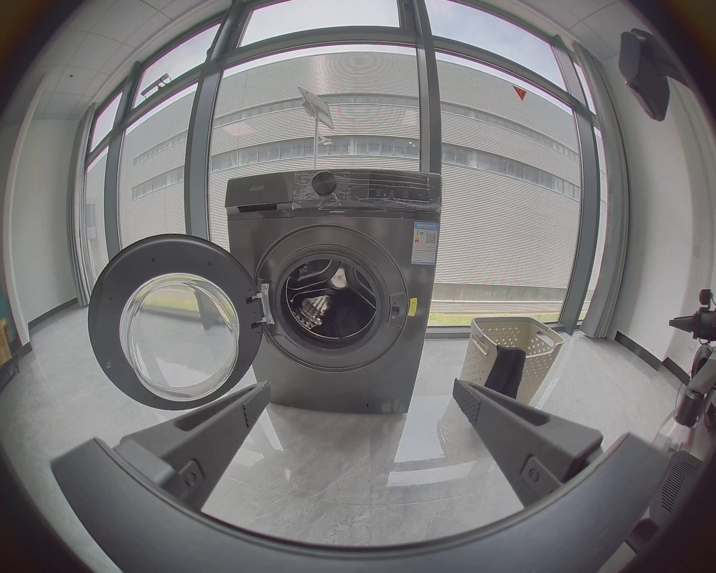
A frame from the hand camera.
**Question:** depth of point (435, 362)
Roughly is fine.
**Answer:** 40 in

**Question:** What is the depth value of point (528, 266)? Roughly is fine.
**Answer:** 44 in

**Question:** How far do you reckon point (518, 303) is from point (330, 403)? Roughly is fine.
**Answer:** 59 in

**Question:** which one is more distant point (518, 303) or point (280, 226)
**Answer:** point (518, 303)

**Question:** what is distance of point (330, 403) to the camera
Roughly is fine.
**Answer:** 26 in

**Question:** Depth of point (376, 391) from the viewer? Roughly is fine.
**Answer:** 25 in

